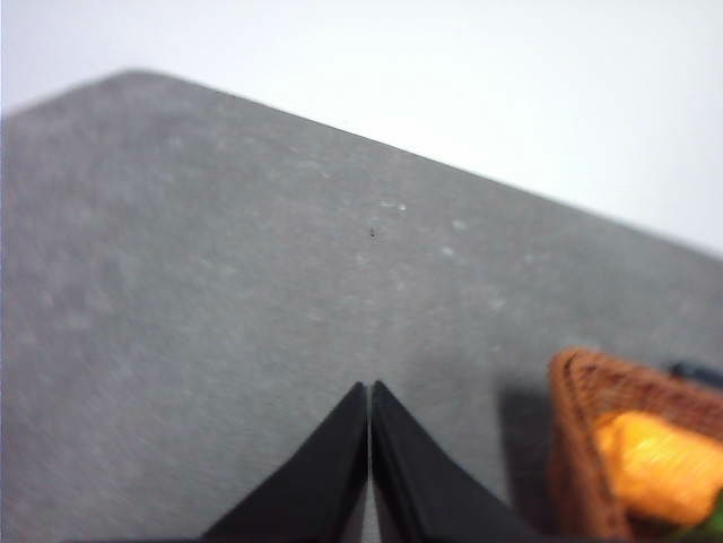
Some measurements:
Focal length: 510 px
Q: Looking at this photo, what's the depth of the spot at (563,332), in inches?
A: about 17.8 inches
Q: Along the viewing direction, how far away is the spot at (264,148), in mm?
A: about 587 millimetres
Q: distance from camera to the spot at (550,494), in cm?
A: about 29.2 centimetres
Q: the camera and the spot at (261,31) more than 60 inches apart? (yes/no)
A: no
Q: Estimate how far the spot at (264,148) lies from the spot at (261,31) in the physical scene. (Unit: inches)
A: about 7.6 inches
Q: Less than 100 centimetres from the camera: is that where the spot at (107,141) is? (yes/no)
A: yes
